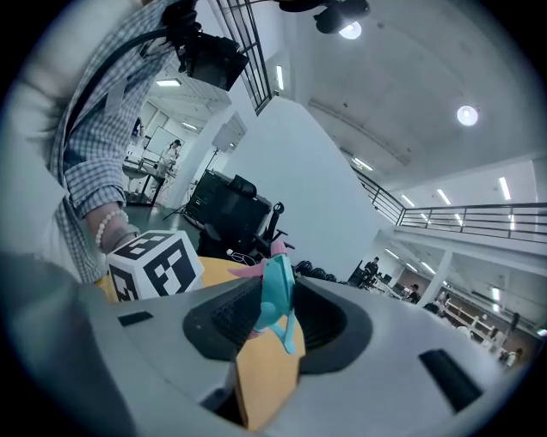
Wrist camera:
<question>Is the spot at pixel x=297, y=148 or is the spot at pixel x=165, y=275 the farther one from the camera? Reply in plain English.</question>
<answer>It would be the spot at pixel x=297, y=148.</answer>
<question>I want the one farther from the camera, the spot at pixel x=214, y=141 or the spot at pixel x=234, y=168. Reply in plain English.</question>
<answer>That's the spot at pixel x=234, y=168.</answer>
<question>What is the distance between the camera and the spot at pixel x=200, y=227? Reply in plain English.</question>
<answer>Looks like 2.11m.</answer>
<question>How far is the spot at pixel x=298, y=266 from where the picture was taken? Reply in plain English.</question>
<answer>It's about 2.56m away.</answer>
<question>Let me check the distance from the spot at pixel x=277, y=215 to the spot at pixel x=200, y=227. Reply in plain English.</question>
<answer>Looks like 1.36m.</answer>
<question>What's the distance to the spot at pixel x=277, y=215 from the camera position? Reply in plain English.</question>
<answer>1.98m, roughly.</answer>
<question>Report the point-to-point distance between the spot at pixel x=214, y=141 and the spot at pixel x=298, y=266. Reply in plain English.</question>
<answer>About 2.79m, straight-line.</answer>
